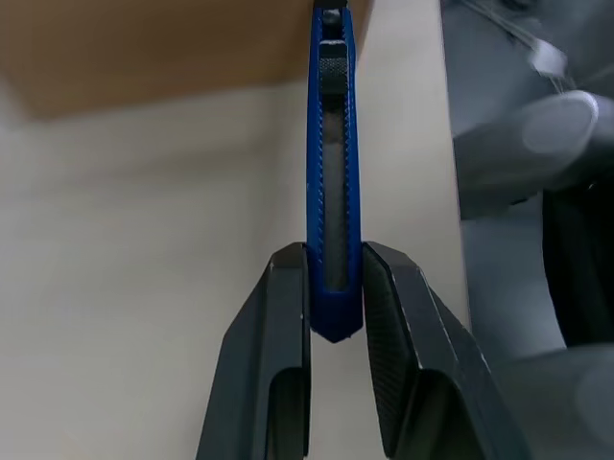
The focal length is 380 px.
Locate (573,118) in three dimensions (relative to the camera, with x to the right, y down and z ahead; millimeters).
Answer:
(234, -100, 323)

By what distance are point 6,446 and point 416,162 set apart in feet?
0.628

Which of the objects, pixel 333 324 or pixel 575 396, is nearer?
pixel 333 324

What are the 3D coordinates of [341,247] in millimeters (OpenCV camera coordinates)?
(9, 4, 97)

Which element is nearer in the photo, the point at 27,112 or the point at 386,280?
the point at 386,280

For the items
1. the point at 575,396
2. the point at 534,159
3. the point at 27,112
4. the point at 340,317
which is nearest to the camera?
the point at 340,317

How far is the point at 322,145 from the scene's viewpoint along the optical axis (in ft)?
0.369

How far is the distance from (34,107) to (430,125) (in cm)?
18.8

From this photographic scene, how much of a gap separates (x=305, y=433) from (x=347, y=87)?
3.90 inches

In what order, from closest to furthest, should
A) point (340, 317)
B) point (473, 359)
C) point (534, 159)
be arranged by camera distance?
point (473, 359)
point (340, 317)
point (534, 159)

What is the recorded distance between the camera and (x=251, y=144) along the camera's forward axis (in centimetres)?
17.4

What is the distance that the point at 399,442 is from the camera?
66mm

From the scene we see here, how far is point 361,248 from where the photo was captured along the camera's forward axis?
95 mm

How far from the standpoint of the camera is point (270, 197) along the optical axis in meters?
0.162

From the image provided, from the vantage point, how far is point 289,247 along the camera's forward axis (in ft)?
0.289

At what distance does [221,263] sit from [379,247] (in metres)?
0.079

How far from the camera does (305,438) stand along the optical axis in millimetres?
69

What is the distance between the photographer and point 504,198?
410mm

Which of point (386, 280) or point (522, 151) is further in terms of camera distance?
point (522, 151)

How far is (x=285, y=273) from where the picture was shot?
3.02 inches

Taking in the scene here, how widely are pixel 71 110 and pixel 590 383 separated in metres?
0.345

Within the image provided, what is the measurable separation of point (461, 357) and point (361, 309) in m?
0.033

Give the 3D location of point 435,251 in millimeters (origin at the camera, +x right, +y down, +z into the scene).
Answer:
(54, 8, 157)
